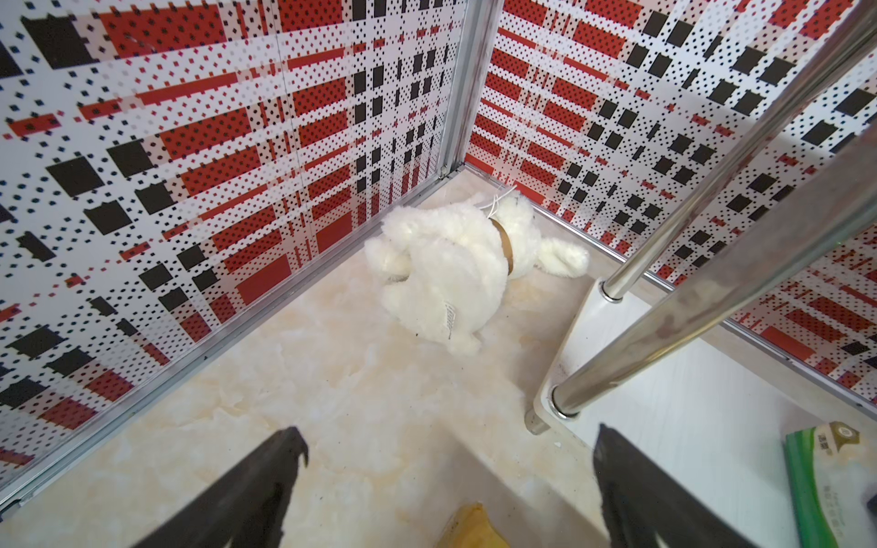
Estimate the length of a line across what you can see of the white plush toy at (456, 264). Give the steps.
Physical size ≈ 21.1 cm
Opposite edges: (390, 313), (532, 209)
Apparent size = √((532 − 390)² + (313 − 209)²) = 176 px
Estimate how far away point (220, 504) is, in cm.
6.8
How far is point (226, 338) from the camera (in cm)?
37.0
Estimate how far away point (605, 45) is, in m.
0.418
